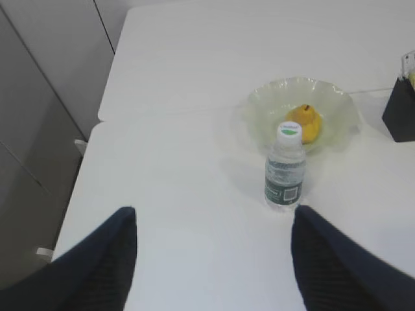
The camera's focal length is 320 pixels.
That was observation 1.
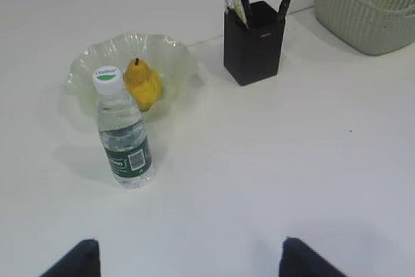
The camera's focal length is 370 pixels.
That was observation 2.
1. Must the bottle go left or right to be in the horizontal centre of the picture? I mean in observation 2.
Right
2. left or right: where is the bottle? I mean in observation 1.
Right
